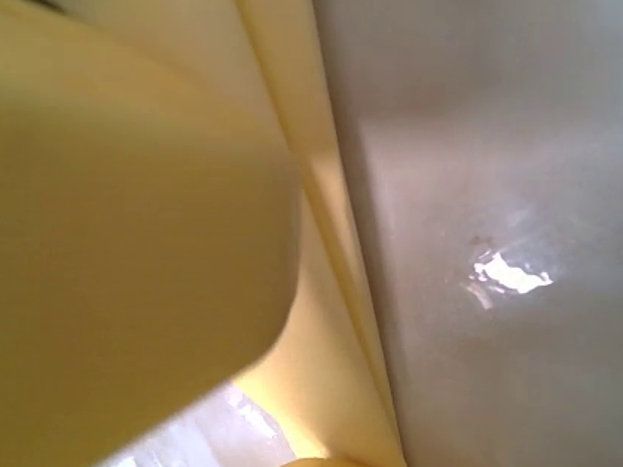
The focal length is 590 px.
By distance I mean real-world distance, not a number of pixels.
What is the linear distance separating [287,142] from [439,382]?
0.034 m

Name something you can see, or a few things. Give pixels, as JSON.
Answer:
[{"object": "large blurred yellow mass", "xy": [28, 275]}]

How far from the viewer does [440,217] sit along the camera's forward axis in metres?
0.061

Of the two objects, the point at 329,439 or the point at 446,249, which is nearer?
the point at 446,249

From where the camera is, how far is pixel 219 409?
0.114 meters

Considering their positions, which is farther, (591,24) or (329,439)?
(329,439)

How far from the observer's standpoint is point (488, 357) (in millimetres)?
61

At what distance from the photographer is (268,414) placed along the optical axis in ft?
0.327

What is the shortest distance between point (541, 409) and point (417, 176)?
27mm

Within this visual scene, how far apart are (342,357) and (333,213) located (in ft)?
0.068

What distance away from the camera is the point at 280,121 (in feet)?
0.239

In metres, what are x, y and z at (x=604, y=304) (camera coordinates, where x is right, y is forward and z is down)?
(0.025, 0.050, 0.006)

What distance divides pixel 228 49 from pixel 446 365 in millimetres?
45

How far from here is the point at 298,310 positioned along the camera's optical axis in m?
0.082

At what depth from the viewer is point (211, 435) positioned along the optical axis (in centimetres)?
12.0

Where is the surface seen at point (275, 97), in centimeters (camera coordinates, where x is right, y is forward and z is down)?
(-0.4, 7.2, -1.6)

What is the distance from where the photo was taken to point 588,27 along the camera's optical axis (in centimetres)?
4.5

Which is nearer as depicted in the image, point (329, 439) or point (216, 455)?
point (329, 439)
